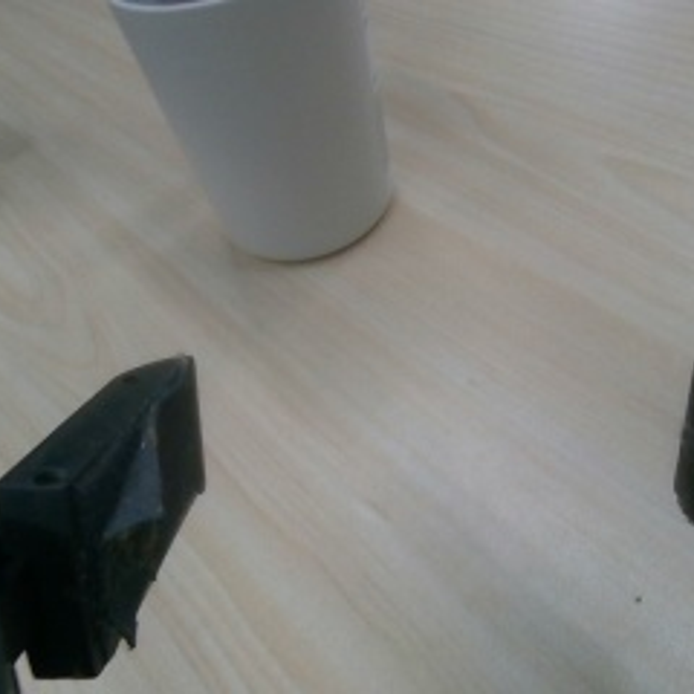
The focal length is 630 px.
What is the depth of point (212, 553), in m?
0.172
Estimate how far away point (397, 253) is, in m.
0.232
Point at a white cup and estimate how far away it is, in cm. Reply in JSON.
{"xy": [255, 65], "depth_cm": 17.3}
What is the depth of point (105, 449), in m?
0.070
